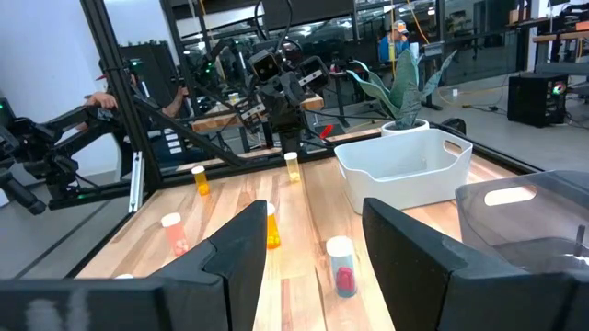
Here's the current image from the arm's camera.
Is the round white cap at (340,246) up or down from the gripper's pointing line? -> down
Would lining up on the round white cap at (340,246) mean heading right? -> yep
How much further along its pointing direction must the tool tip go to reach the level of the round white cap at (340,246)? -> 16.3 centimetres
